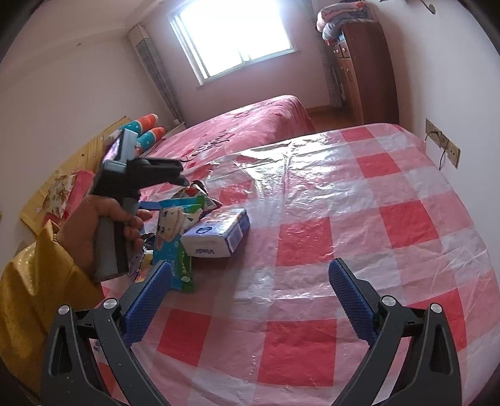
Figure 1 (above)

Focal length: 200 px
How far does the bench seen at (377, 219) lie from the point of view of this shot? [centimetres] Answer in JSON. {"result_cm": 16.7}
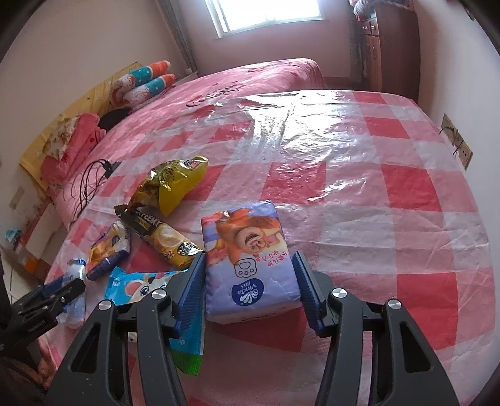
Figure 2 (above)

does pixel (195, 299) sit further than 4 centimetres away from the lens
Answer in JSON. {"result": true}
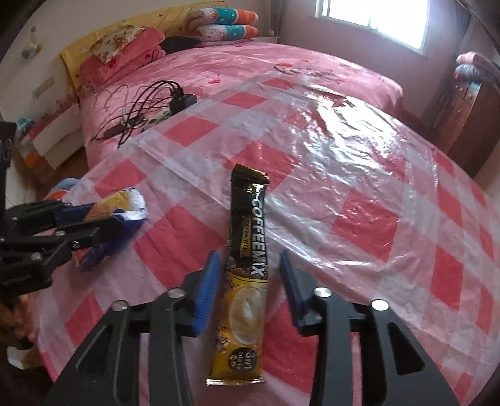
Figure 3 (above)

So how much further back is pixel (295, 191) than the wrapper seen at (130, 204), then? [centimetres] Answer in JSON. {"result_cm": 2.9}
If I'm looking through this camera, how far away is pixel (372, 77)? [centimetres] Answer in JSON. {"result_cm": 82.1}
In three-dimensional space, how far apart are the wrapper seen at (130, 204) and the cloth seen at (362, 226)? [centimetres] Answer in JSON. {"result_cm": 18.7}
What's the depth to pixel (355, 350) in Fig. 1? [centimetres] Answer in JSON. {"result_cm": 9.2}
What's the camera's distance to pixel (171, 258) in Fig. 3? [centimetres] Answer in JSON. {"result_cm": 12.8}
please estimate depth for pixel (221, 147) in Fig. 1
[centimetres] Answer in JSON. {"result_cm": 81.2}
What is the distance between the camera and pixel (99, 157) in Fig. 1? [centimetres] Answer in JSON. {"result_cm": 172.9}
